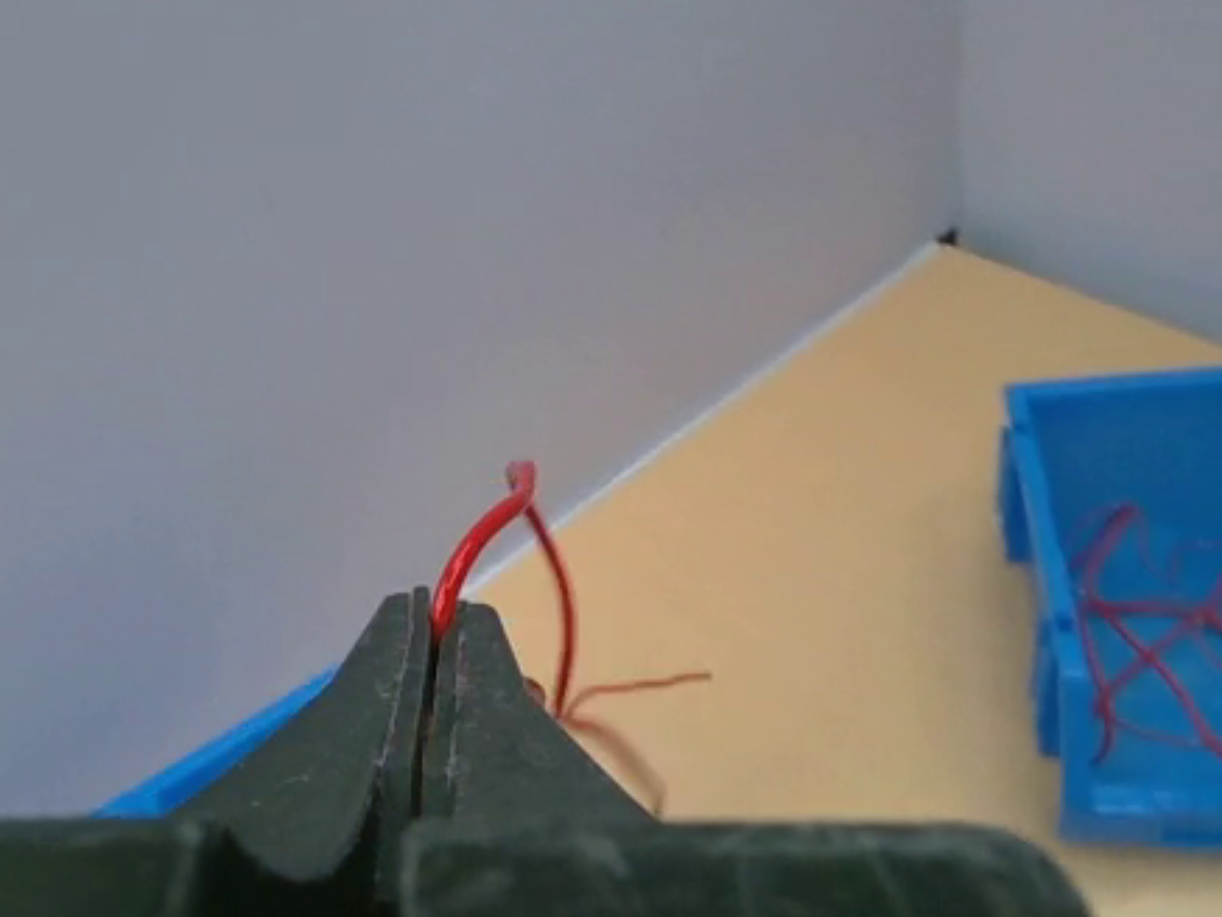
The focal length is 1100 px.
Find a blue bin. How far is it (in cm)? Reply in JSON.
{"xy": [1215, 485], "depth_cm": 62.2}
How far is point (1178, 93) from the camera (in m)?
0.702
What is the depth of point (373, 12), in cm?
54.2
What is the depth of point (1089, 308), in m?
0.806
